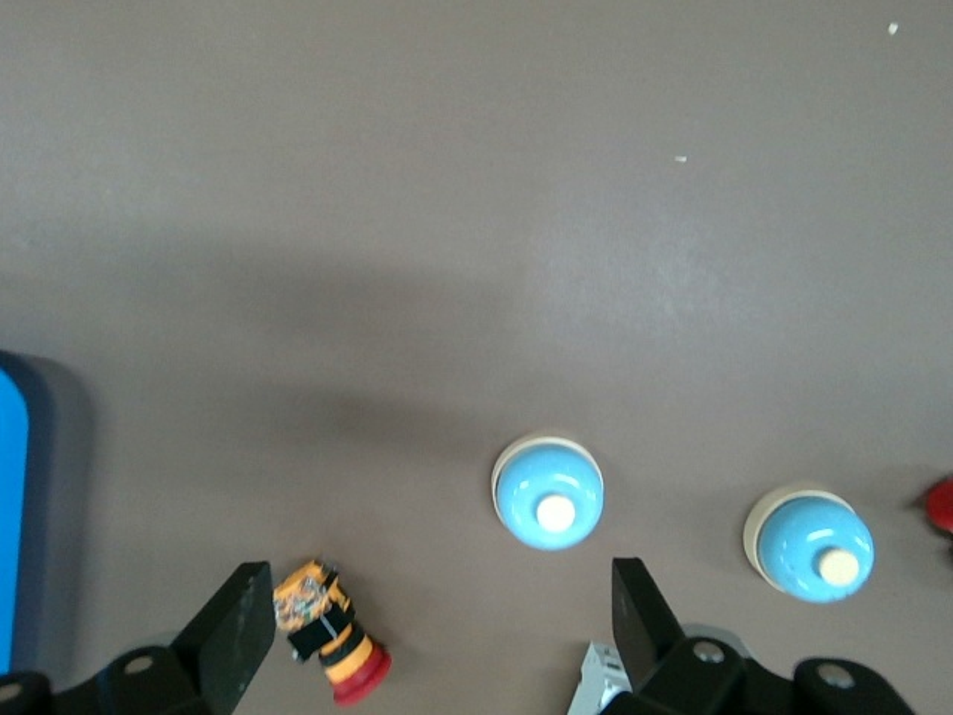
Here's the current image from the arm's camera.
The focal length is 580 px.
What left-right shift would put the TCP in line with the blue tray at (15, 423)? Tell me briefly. For the blue tray: 0.235 metres left.
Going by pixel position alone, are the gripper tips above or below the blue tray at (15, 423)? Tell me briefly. The gripper tips appear below the blue tray at (15, 423) in the image.
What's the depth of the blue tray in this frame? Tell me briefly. 0.304 metres, roughly.
